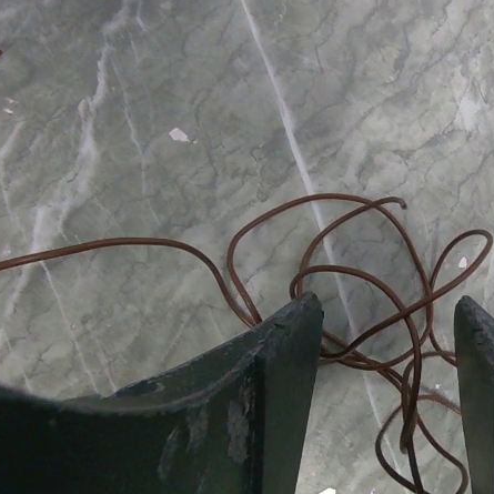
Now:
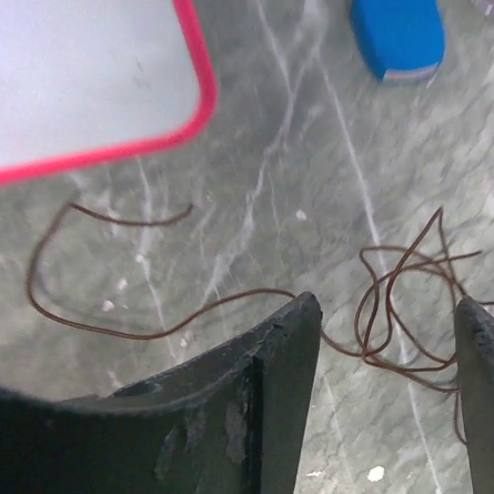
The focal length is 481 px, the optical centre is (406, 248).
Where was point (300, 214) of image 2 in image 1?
[177, 134]
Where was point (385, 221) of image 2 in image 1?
[315, 141]
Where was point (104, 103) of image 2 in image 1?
out of view
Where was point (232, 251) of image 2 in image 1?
[64, 198]
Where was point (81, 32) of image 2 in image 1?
out of view
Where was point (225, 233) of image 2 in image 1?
[48, 169]
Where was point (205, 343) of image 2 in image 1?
[35, 349]
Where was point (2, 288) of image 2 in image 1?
out of view
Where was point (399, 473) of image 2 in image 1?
[357, 492]
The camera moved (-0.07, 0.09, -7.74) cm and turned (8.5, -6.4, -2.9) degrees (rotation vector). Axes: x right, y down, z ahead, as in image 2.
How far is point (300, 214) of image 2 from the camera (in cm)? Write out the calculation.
In image 1: (177, 134)
Lens distortion: small
Without the rotation = (177, 134) rotated by (-8.5, 6.4, 2.9) degrees = (248, 201)
Parallax in x = 248 - 300 = -52 px
Pixels from centre = 248 - 406 = -158 px
Depth = (focal length × move right - pixels from centre × move ahead) / parallax = (481 × (-0.07) - (-158) × (-7.74)) / (-52) = (-33.67 - 1222.92) / (-52) = -1256.59 / (-52) = 24.2 cm
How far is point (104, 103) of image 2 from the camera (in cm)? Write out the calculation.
In image 1: out of view, so can't triangulate
Depth by eye ≈ 16.9 cm
